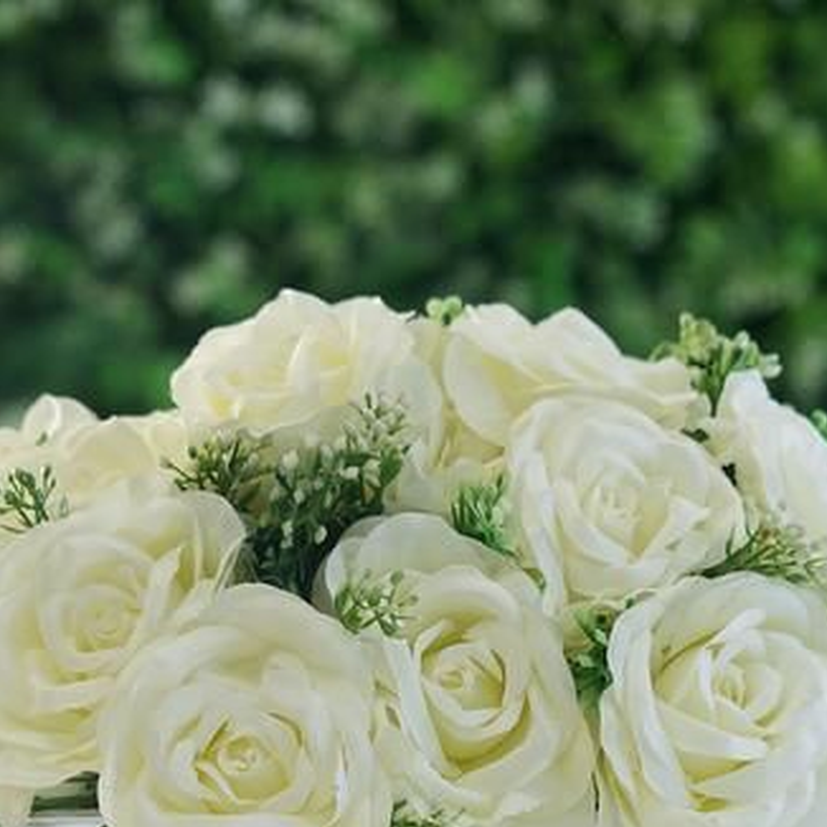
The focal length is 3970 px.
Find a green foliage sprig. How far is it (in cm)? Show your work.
Pixel: (303, 488)
Edges: (239, 511), (409, 442)
Size in pixels = sqrt((409 - 239)^2 + (511 - 442)^2) = 183 px
Actual size: about 5.7 cm
Depth = focal length * actual size / size in pixels = 3970 * 5.7 / 183 = 123.7 cm
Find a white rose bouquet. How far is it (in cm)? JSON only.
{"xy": [366, 638], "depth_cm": 119.0}
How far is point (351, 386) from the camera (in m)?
1.259
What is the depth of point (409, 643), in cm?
119.3
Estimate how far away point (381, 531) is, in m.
1.205
